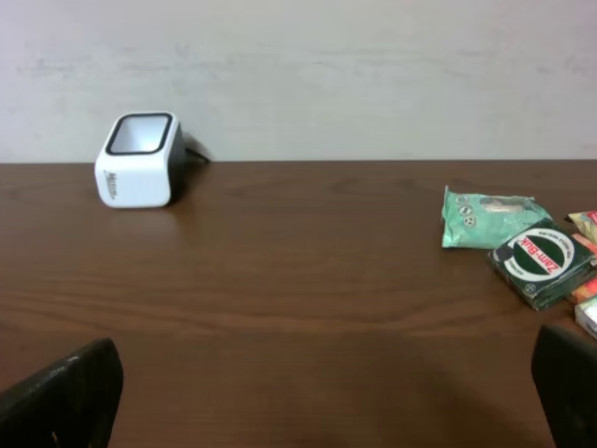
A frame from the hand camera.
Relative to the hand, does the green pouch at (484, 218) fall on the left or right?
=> Right
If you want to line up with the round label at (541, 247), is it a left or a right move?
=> Right
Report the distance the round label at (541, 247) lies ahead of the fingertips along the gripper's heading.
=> 0.245m
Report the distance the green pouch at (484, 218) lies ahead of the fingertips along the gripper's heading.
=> 0.304m
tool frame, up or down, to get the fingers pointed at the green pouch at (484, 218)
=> Down
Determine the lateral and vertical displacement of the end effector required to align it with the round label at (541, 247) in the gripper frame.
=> Right by 0.197m, then down by 0.097m
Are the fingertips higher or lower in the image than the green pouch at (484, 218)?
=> Lower
